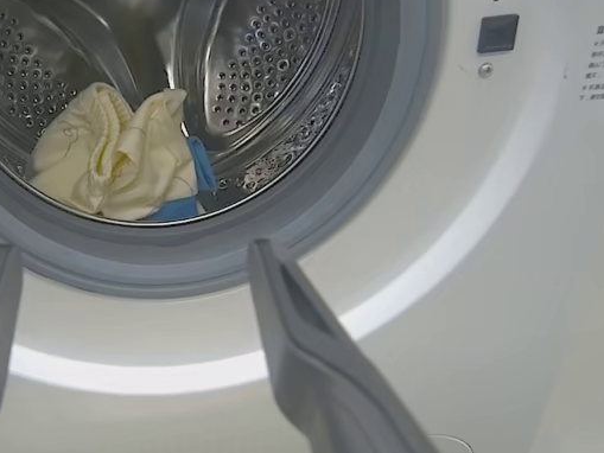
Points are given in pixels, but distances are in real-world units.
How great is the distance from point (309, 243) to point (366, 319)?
0.08 meters

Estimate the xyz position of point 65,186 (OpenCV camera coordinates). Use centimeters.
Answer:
(-18.9, -3.1, 44.8)

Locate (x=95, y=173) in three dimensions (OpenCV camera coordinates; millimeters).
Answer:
(-163, -42, 449)

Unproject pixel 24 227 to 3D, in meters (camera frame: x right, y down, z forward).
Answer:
(-0.183, 0.002, 0.363)

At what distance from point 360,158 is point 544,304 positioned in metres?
0.18

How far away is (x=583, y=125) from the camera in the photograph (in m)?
0.40

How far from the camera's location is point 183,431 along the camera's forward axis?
0.47 metres

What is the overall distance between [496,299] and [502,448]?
0.17 m

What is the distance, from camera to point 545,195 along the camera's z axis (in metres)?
0.42

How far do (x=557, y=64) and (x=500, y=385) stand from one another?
252 mm

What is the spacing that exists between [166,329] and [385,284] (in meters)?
0.16

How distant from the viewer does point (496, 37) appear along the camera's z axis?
0.37 meters

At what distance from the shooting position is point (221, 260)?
408 mm

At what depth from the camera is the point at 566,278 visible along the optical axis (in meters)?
0.46

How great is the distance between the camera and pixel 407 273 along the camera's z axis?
44.7cm

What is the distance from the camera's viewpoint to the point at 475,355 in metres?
0.48

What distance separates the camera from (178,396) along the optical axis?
0.44 meters

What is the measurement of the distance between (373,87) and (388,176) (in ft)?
0.20
